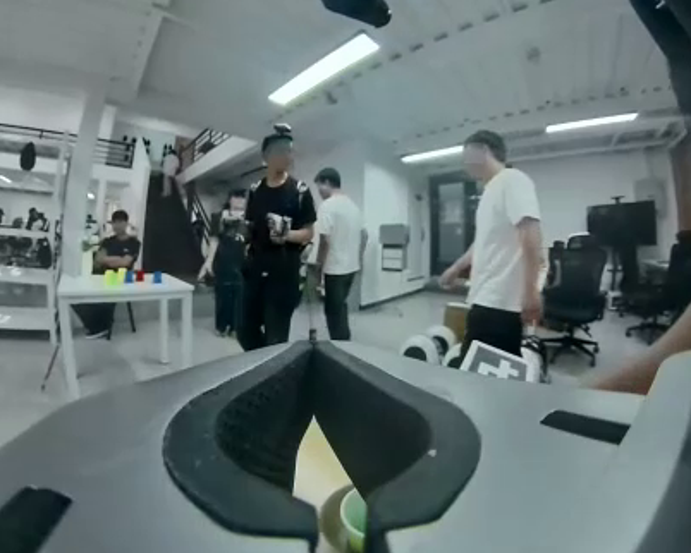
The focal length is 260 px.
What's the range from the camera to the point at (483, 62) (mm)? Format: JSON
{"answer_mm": 1909}
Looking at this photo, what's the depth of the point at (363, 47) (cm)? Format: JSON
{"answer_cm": 135}
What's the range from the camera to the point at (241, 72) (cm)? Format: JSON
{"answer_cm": 201}
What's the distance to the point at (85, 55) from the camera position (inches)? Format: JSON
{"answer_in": 45}
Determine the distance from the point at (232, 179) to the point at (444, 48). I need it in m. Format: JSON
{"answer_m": 4.76}
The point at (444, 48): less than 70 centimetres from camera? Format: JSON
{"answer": false}
